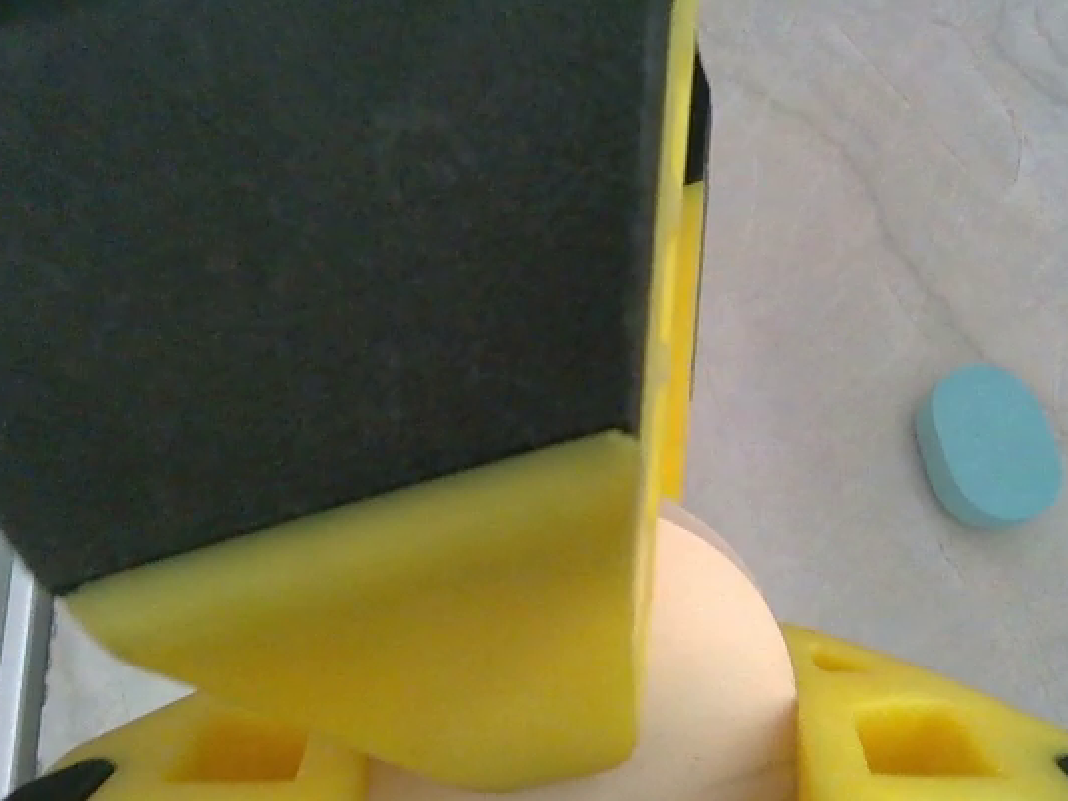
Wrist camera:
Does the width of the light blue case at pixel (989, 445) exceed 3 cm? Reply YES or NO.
YES
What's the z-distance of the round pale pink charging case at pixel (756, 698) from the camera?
7.2 cm from the camera.
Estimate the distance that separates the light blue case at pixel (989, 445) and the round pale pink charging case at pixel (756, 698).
roughly 24.8 cm
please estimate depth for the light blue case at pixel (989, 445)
Approximately 28.0 cm.
